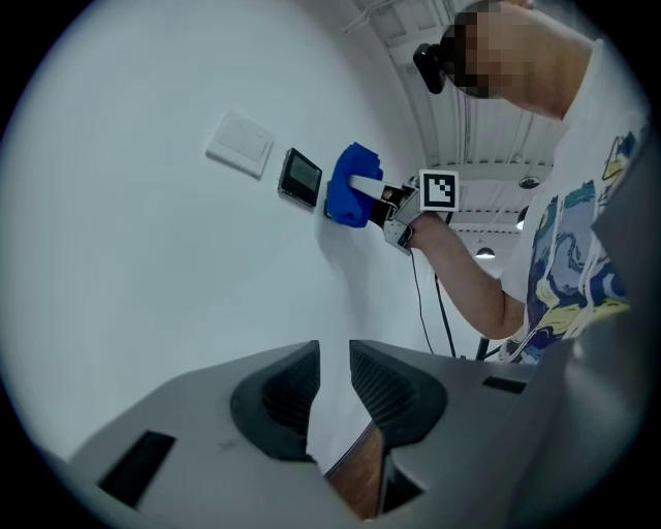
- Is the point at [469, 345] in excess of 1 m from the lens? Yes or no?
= Yes
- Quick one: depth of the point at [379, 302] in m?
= 0.58
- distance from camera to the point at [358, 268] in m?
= 0.45
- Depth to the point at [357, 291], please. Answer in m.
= 0.45
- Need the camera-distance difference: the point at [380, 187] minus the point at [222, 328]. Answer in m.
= 0.06
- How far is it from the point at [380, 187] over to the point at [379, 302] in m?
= 0.45
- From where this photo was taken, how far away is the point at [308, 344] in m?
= 0.10
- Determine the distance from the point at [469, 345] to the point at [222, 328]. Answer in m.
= 4.15
